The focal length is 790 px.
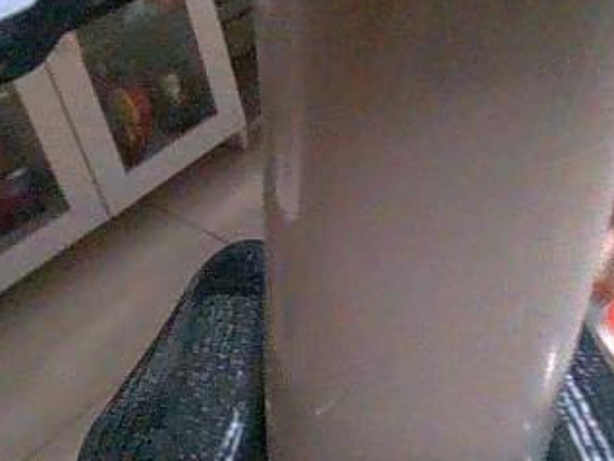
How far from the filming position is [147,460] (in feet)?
0.20

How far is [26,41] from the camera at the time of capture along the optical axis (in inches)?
17.11

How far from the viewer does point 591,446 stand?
0.198 ft

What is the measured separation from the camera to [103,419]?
71 millimetres

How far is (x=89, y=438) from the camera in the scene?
0.231ft

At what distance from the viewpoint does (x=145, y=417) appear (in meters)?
0.06

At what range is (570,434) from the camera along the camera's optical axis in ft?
0.20

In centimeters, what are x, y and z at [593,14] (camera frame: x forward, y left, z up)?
(5.8, -2.1, 1.6)

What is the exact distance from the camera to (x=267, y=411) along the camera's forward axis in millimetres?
61

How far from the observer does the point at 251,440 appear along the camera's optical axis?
59 mm
